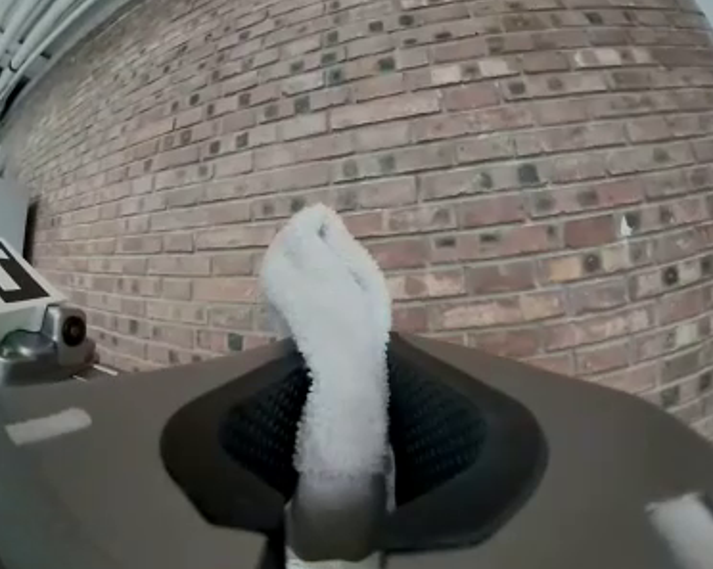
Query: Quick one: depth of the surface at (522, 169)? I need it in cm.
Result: 45.0 centimeters.
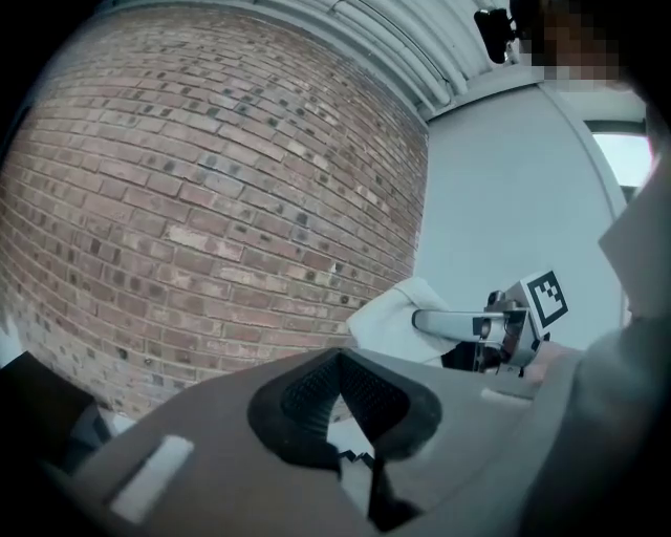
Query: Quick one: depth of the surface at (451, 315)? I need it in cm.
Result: 15.3 centimeters.
